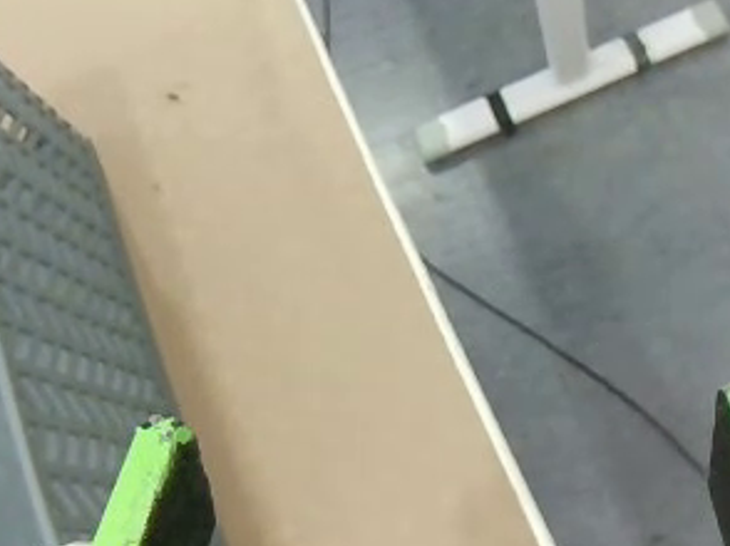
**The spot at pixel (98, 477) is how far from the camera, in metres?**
It's roughly 0.284 metres from the lens.

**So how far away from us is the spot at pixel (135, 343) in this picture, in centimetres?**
The depth is 36.3 centimetres.

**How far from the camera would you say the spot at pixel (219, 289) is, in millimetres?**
Depth: 381 millimetres.

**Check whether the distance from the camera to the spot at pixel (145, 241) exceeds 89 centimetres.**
no

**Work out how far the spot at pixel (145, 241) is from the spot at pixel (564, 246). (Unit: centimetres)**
My estimate is 95.6 centimetres.

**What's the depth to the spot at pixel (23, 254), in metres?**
It's about 0.300 metres away.

